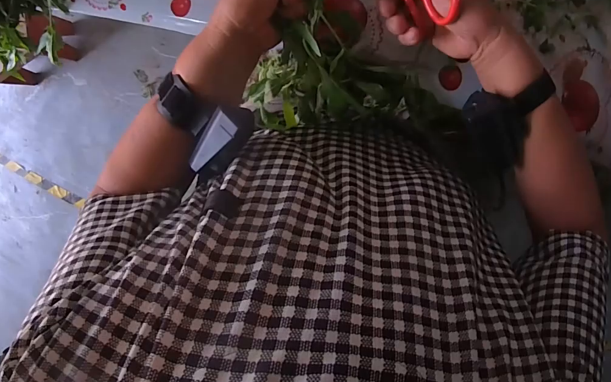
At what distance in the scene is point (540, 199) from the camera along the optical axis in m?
0.306

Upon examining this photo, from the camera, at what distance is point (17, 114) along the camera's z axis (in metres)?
1.337

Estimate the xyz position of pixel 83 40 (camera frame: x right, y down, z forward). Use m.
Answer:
(-0.922, -0.607, 1.264)

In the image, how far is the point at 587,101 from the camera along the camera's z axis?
1.129ft

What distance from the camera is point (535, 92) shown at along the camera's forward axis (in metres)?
0.280

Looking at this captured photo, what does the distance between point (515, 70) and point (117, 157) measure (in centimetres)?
37.8

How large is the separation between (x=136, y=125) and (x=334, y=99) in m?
0.191

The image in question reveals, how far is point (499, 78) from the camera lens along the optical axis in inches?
11.32

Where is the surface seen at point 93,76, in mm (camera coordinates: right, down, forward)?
(-805, -418, 1210)

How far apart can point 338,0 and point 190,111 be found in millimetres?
185

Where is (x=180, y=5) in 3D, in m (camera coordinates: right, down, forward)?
(-0.138, -0.206, 0.365)

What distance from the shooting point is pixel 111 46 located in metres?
1.216

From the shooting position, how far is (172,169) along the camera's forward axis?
0.338 meters

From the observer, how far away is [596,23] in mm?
328

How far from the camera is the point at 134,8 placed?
1.226 ft
